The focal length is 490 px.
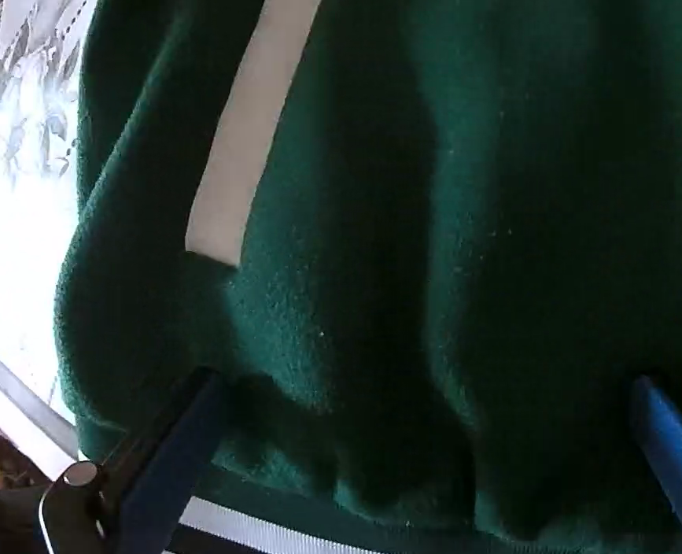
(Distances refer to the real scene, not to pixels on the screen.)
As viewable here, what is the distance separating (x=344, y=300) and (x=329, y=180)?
2.8cm

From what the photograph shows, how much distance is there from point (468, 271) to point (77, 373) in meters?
0.12

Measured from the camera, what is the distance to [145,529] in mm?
73

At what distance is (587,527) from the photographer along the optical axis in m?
0.10

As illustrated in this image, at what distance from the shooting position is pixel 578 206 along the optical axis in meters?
0.09

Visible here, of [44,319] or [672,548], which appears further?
[44,319]

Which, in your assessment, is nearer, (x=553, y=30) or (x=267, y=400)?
(x=553, y=30)

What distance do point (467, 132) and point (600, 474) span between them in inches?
3.51

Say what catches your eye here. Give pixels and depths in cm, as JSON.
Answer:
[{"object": "dark green varsity jacket", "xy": [580, 74], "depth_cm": 8.6}, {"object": "white printed bedcover", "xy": [54, 27], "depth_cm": 17.4}]

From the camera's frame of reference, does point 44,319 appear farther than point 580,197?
Yes

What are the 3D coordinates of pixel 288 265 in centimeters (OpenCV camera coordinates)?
(-1.3, -0.3, 11.5)

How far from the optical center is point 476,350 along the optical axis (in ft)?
0.33

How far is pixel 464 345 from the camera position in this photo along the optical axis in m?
0.10

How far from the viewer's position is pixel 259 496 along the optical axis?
150 mm

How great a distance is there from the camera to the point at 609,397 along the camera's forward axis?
98 mm

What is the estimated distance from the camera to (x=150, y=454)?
0.08m

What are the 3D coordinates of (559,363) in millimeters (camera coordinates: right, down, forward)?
(48, 20, 98)

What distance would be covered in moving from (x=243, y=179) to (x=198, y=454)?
6.8 centimetres
